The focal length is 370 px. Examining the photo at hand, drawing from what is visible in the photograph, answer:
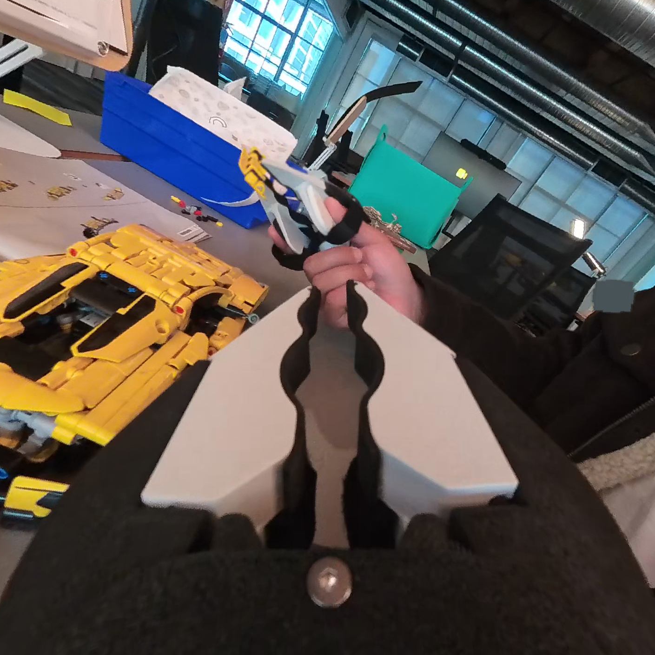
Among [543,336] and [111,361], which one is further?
[543,336]

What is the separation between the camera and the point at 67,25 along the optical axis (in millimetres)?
367

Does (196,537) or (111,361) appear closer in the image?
(196,537)

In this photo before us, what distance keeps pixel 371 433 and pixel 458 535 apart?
2.3 cm

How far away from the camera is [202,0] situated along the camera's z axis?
1366 mm

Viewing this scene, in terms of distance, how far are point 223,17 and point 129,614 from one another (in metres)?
4.959

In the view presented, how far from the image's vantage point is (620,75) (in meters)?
4.099

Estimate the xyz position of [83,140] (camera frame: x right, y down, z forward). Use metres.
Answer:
(-0.355, -0.275, 0.557)

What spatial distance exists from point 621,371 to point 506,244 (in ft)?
3.816

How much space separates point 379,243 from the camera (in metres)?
0.370

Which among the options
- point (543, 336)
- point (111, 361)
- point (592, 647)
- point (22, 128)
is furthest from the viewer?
point (22, 128)

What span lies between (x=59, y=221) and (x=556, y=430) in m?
0.478

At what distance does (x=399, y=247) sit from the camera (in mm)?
1248

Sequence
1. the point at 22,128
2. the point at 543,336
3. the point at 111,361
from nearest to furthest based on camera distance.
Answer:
the point at 111,361, the point at 543,336, the point at 22,128

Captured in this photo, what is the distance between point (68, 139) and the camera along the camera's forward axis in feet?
1.739

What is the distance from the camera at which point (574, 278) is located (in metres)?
2.813

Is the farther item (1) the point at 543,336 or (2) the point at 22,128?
(2) the point at 22,128

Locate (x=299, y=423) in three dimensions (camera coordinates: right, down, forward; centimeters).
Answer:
(-0.6, 2.0, 7.8)

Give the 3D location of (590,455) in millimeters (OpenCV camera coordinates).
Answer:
(226, 110, 315)

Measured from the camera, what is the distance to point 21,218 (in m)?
0.301

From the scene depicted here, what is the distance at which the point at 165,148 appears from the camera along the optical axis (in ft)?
1.851

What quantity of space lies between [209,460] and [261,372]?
1.01 inches

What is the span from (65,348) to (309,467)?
0.156m
